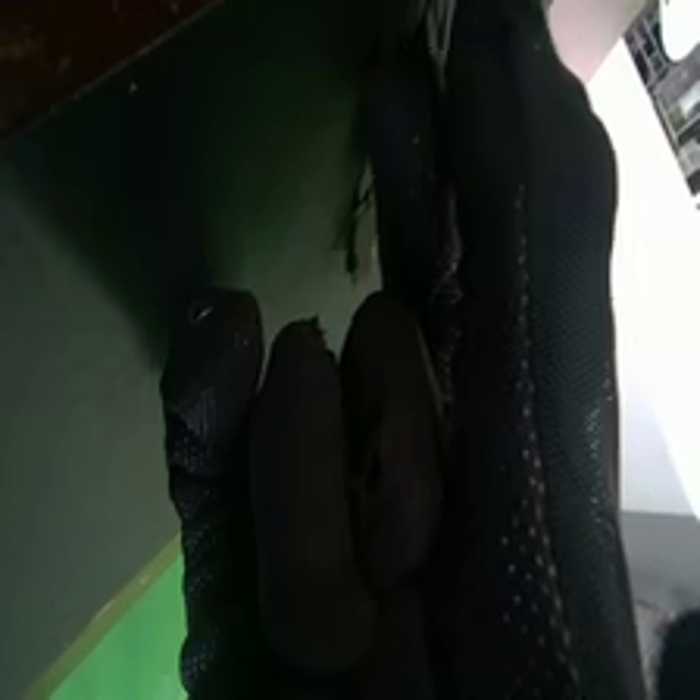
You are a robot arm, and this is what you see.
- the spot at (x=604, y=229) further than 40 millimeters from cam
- yes
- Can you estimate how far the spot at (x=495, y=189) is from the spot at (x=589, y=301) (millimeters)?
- Measured in 3D, the distance from the spot at (x=589, y=301) to the spot at (x=495, y=189) is 20 millimeters.
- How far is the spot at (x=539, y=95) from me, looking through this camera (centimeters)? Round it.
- The z-distance from the camera to the spot at (x=539, y=95) is 7 centimeters.
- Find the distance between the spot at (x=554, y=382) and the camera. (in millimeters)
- From where the picture was taken, the spot at (x=554, y=382) is about 62 millimeters away.
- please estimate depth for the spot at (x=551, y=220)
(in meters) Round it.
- The camera is separated from the spot at (x=551, y=220) by 0.06 meters.
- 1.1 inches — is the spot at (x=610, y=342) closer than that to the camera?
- no
